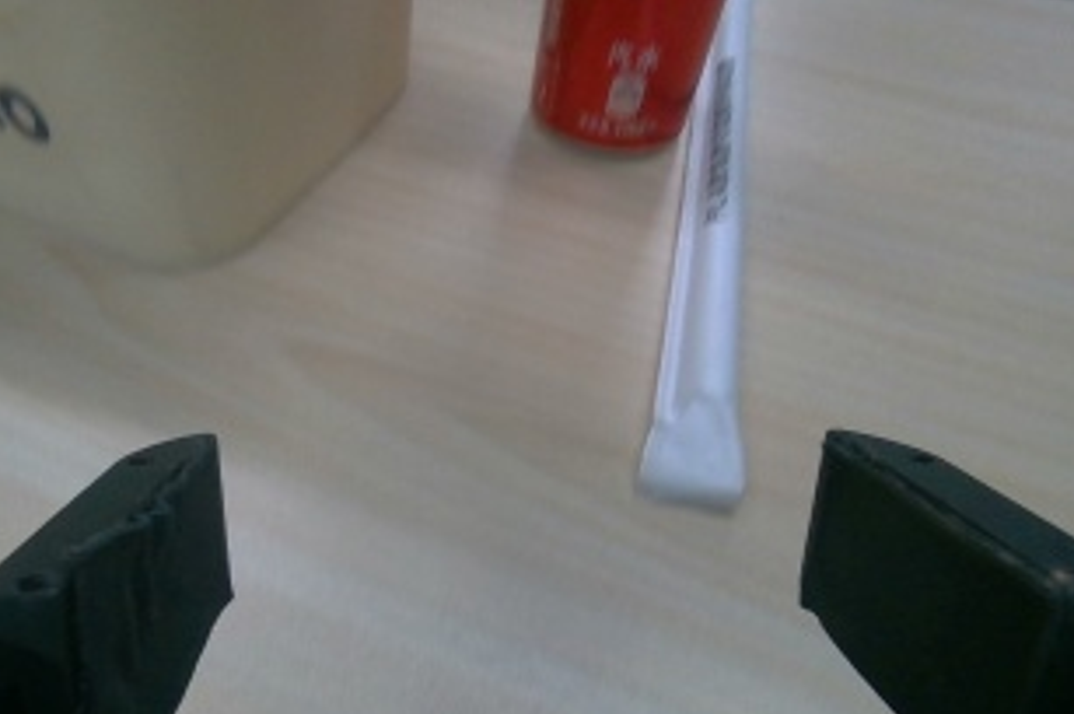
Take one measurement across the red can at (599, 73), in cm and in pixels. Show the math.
True size: about 5.2 cm
Edges: (537, 73), (697, 73)
Size in the image = 697 - 537 = 160 px
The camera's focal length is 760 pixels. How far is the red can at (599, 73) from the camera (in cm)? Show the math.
Depth = focal length * true size / size in the image = 760 * 5.2 / 160 = 24.7 cm
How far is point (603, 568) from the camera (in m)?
0.177
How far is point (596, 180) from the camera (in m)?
0.258
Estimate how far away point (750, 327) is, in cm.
22.3
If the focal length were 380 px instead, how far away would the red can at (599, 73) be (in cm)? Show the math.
Depth = focal length * true size / size in the image = 380 * 5.2 / 160 = 12.3 cm
